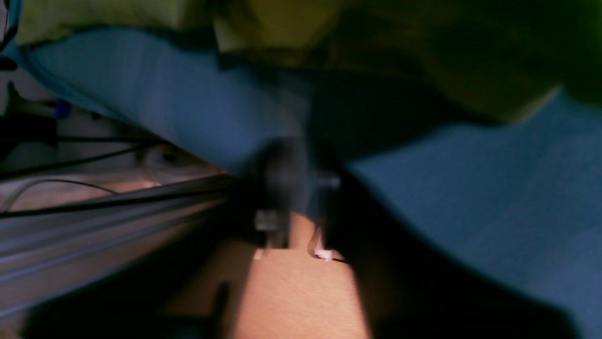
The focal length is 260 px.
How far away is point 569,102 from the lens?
0.323 feet

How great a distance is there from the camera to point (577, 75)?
9.6 cm

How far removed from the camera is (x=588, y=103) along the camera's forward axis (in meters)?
0.095

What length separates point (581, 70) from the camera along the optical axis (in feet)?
0.310

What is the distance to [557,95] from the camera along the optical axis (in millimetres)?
100
